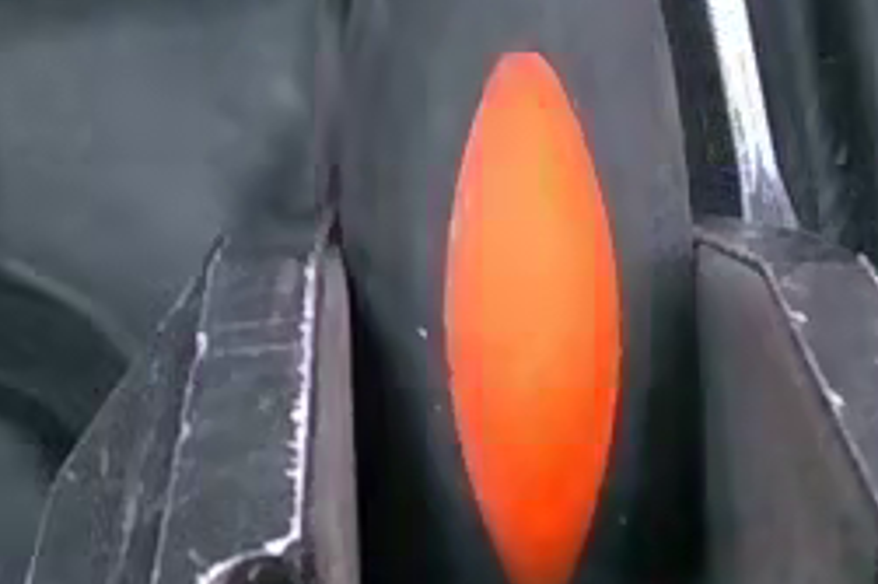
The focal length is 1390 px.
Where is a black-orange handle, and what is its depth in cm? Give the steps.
Pixel: (515, 187)
Edges: (349, 70), (670, 51)
Size in the image = √((670 - 349)² + (70 - 51)²) = 322 px
Physical size ≈ 2.0 cm
Distance = focal length · physical size / size in the image = 1390 · 2.0 / 322 = 8.6 cm
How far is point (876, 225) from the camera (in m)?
0.129
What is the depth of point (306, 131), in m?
0.127
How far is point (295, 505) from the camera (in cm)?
5.9
